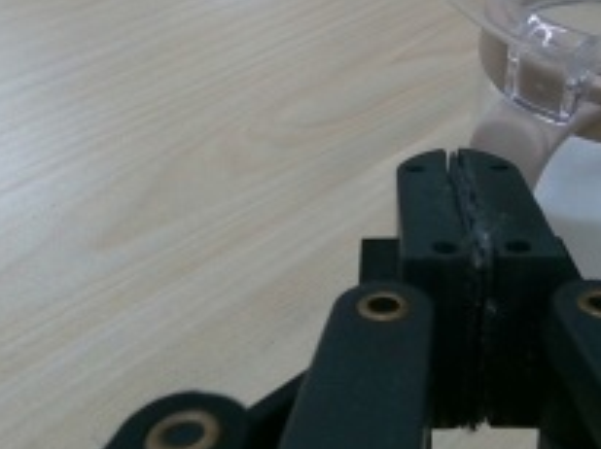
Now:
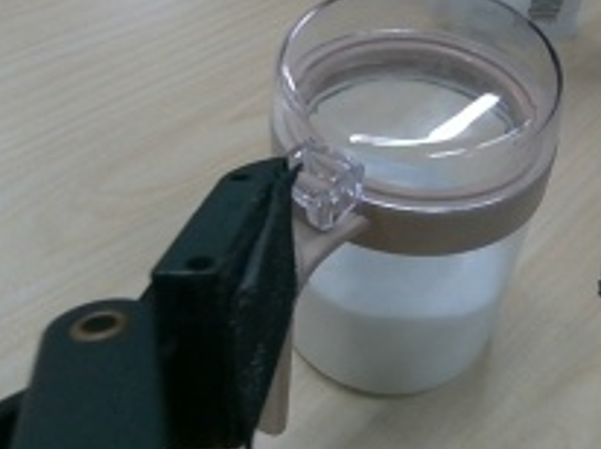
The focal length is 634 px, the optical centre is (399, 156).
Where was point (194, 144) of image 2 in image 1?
[358, 83]
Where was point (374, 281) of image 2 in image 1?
[589, 182]
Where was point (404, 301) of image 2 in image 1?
out of view
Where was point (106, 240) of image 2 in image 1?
[286, 165]
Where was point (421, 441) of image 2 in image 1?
out of view
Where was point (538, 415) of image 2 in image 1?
out of view
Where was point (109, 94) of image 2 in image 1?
[274, 38]
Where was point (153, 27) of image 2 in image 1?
out of view
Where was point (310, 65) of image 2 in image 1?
out of view
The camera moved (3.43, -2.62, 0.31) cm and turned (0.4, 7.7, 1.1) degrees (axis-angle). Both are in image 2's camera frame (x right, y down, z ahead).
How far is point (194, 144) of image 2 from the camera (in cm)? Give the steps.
Match in image 1: (358, 83)
Lens distortion: small
Without the rotation = (358, 83) rotated by (-0.4, -7.7, -1.1) degrees = (270, 88)
Shift in x = 270 - 194 = 76 px
Pixels from centre = 270 - 399 = -129 px
Depth = (focal length * move right - pixels from centre * move ahead) / shift = (634 * 3.43 - (-129) * 0.31) / 76 = (2174.62 - (-39.99)) / 76 = 2214.61 / 76 = 29.1 cm
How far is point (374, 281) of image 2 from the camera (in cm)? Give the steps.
Match in image 1: (589, 182)
Lens distortion: small
Without the rotation = (589, 182) rotated by (-0.4, -7.7, -1.1) degrees = (500, 183)
Shift in x = 500 - 374 = 126 px
Pixels from centre = 500 - 399 = 101 px
Depth = (focal length * move right - pixels from centre * move ahead) / shift = (634 * 3.43 - 101 * 0.31) / 126 = (2174.62 - 31.31) / 126 = 2143.31 / 126 = 17.0 cm
